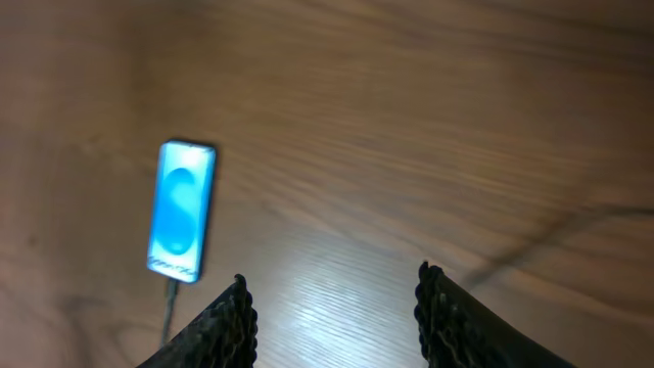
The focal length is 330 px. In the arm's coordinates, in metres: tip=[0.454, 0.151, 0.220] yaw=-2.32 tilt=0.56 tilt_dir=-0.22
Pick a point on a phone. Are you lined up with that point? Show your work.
Phone: pixel (187, 157)
Spot straight below the gripper: (398, 231)
Error right in the picture: about -0.233 m
Error up in the picture: about 0.077 m
Picture right, in the arm's axes = (cos(yaw), sin(yaw)) = (cos(-2.32), sin(-2.32)) = (-0.681, -0.732)
Picture up, in the arm's axes = (-sin(yaw), cos(yaw)) = (0.732, -0.681)
Move = error right * picture right + error up * picture up = -0.233 * (-0.681, -0.732) + 0.077 * (0.732, -0.681) = (0.215, 0.118) m
New position = tip + move = (0.454, 0.151) + (0.215, 0.118) = (0.669, 0.269) m
Length of the move = sqrt(0.215^2 + 0.118^2) = 0.245 m
Lined up (within 0.02 m)? 0.245 >= 0.02, so no
